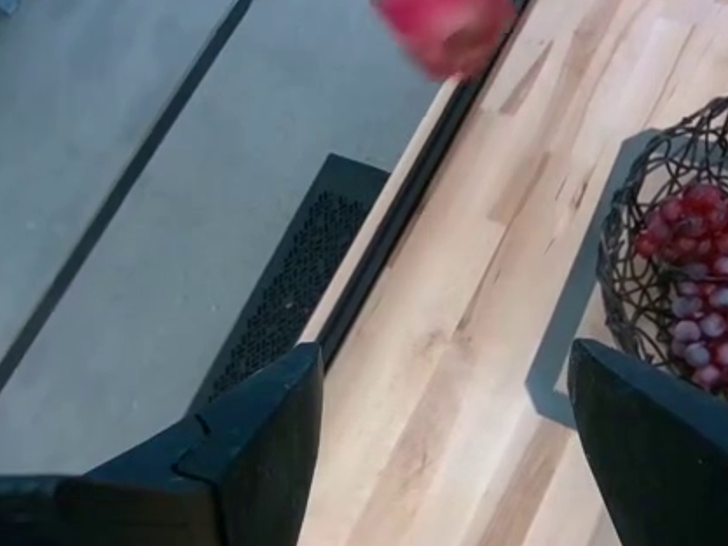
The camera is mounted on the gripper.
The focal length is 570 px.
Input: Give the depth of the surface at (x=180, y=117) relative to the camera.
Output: Somewhere near 6.7 ft.
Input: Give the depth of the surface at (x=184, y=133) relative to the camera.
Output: Somewhere near 6.6 ft.
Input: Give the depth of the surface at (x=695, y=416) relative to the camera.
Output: Somewhere near 0.2 ft.
